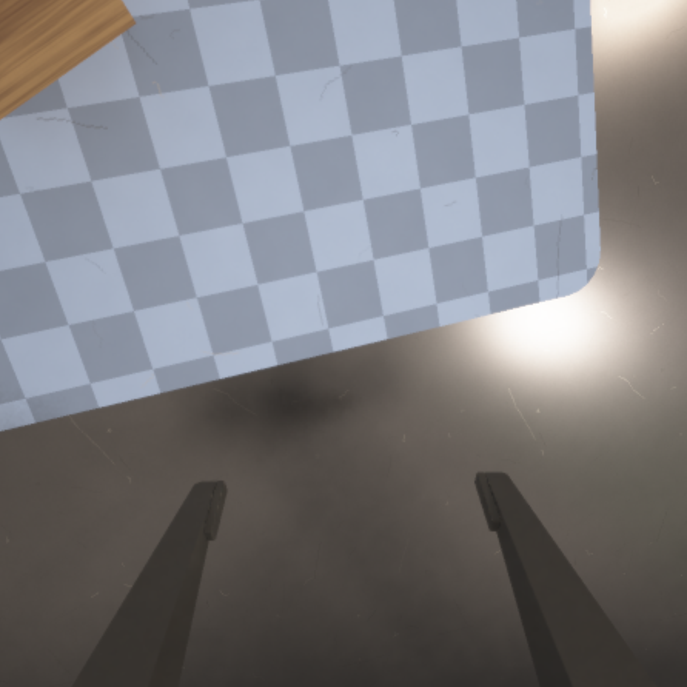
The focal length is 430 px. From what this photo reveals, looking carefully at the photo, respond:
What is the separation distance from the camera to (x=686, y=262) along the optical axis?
17.6 centimetres

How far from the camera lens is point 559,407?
7.20 inches

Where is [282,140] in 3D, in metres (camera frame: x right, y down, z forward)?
(-0.020, -0.066, 0.139)

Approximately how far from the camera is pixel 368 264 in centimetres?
15.4

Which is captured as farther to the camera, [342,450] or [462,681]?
[462,681]

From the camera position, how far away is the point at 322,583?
0.603ft

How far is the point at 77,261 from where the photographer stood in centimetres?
13.8

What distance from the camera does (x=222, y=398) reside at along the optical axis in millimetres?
157

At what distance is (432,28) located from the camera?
139mm

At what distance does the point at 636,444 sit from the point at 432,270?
0.129 metres

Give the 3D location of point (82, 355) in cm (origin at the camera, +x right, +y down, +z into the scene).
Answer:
(-8.8, 0.4, 14.5)

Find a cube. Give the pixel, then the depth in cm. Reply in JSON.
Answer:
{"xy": [5, 3], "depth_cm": 9.1}

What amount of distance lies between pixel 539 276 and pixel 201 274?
0.126 m

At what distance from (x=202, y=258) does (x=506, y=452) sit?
5.67 inches

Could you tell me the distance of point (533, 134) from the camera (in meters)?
0.153

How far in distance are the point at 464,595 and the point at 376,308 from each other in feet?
0.462
